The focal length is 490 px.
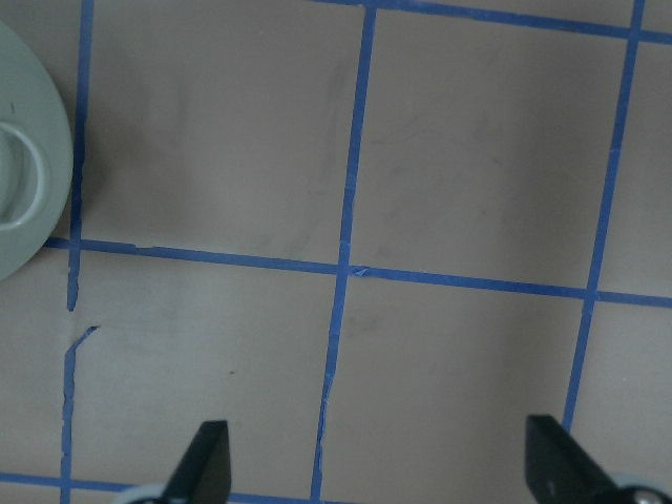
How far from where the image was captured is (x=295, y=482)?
18.81 inches

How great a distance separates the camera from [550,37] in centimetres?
42.3

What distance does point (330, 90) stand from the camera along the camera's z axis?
1.396 feet

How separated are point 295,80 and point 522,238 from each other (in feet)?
0.817

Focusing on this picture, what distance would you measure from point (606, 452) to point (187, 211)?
0.467 m

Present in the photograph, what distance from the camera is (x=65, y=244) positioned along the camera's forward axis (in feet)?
1.437

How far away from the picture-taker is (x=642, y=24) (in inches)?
16.68

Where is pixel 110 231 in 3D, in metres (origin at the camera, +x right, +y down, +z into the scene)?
(-0.204, -0.020, 0.438)

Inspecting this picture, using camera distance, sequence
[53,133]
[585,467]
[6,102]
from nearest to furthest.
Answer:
1. [585,467]
2. [6,102]
3. [53,133]

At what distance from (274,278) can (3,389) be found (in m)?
0.277

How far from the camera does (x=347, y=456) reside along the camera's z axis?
47.5cm

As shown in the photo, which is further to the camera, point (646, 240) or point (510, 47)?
point (646, 240)

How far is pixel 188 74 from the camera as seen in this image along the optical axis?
42.1cm

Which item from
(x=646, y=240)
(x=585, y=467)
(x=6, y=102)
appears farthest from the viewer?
(x=646, y=240)

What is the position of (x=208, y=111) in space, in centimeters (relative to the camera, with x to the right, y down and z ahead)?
(-11.3, -12.4, 42.6)

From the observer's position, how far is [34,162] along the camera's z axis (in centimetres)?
34.3

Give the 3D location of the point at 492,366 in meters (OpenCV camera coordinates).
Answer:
(0.149, 0.108, 0.466)

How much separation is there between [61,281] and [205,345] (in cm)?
14.2

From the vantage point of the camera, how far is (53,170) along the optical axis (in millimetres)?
383

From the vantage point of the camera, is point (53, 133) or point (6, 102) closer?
point (6, 102)

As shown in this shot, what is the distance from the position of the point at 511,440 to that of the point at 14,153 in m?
0.485

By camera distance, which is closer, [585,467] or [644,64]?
[585,467]

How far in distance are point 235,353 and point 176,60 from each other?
266mm
